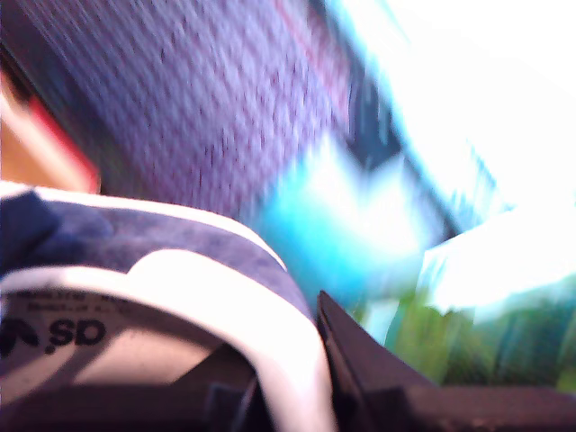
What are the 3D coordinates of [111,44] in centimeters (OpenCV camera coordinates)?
(-13.8, -13.0, 31.1)

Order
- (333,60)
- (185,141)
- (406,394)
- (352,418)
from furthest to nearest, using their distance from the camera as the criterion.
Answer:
(185,141)
(333,60)
(352,418)
(406,394)

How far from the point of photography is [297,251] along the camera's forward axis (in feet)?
1.00

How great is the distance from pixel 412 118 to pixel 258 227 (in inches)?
5.47

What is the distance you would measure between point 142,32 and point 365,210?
0.664 feet

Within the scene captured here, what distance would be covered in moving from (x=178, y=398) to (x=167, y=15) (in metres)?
0.28

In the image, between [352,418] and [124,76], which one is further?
[124,76]

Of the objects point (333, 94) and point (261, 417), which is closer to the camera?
point (261, 417)

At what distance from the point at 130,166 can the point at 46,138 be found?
9.5 centimetres

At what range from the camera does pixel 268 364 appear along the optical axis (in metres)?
0.08

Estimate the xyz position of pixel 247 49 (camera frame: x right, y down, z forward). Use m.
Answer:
(-0.029, -0.107, 0.263)

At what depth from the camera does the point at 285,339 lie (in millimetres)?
77

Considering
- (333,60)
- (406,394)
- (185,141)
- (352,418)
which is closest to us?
(406,394)

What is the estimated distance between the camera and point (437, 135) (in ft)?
0.78

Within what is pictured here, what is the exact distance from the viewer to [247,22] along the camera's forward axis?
0.842 feet

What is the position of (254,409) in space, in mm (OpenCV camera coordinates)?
(-8, 39, 83)

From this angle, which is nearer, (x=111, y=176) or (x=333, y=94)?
(x=333, y=94)

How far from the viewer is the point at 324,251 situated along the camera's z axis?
0.29 meters

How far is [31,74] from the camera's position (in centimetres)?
36.2

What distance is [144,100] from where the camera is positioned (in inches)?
12.50

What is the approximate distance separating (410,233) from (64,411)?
0.24m

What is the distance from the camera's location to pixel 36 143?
374 mm

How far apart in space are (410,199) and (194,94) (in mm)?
168
